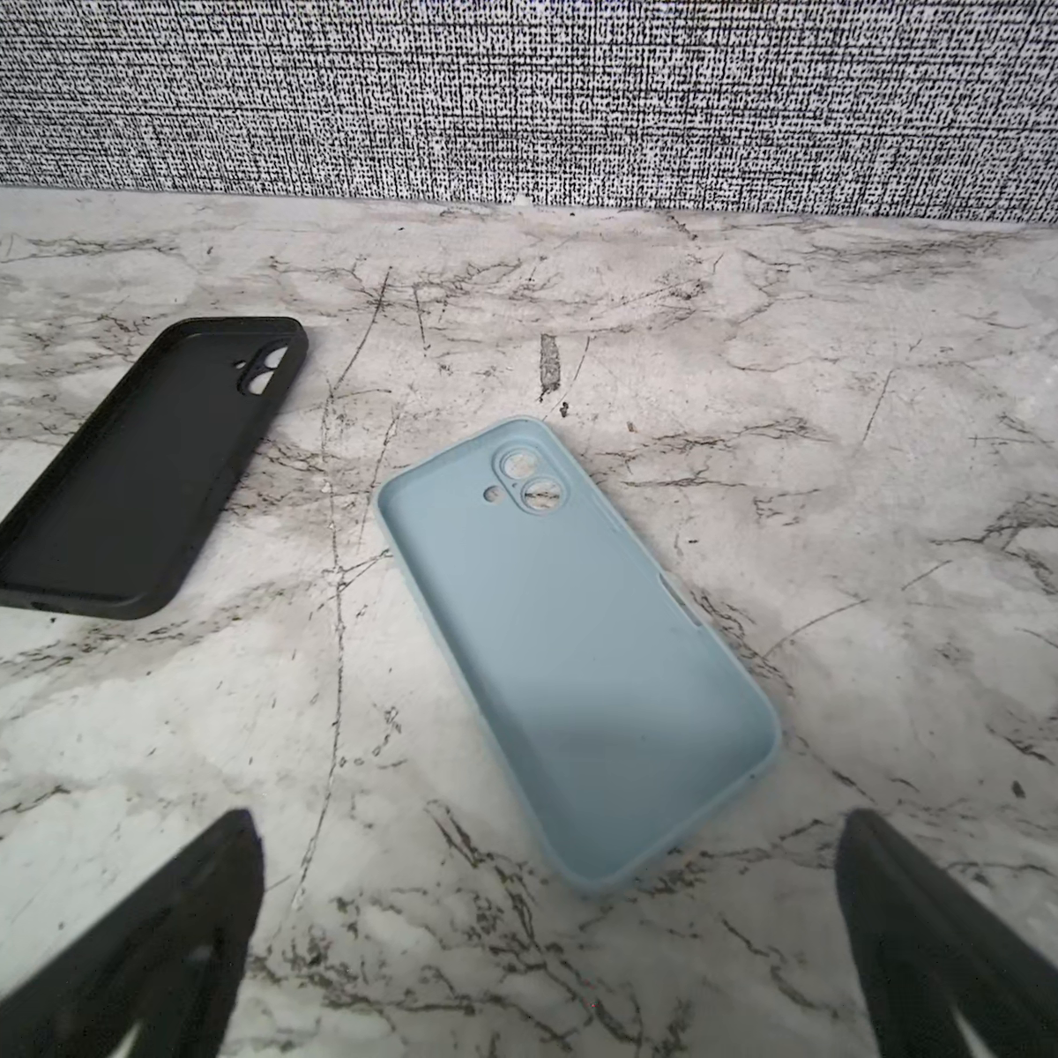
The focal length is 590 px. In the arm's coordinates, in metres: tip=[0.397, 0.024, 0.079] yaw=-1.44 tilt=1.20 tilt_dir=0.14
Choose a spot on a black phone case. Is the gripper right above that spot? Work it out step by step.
Black phone case: at (102, 534)
Spot straight below the gripper: (552, 926)
Offset right in the image ≈ -0.164 m
Offset up in the image ≈ 0.115 m
Image right, in the arm's axes = (cos(yaw), sin(yaw)) = (cos(-1.44), sin(-1.44)) = (0.130, -0.991)
Image up, in the arm's axes = (-sin(yaw), cos(yaw)) = (0.991, 0.130)
Move = offset right × image right + offset up × image up = -0.164 × (0.130, -0.991) + 0.115 × (0.991, 0.130) = (0.093, 0.177) m
New position = tip + move = (0.397, 0.024) + (0.093, 0.177) = (0.490, 0.201) m
Length of the move = √(0.093² + 0.177²) = 0.200 m
Lined up (within 0.02 m)? 0.200 ≥ 0.02, so no
